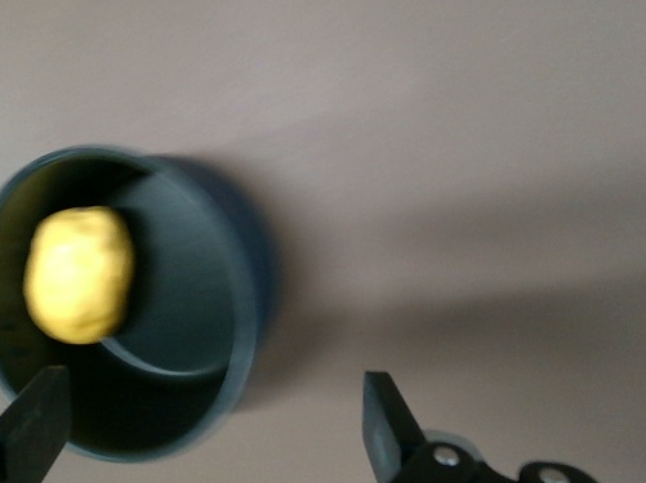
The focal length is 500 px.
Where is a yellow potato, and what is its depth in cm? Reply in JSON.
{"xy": [79, 264], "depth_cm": 31.1}
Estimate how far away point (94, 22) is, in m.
0.348
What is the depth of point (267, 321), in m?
0.298
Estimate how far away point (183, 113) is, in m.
0.333
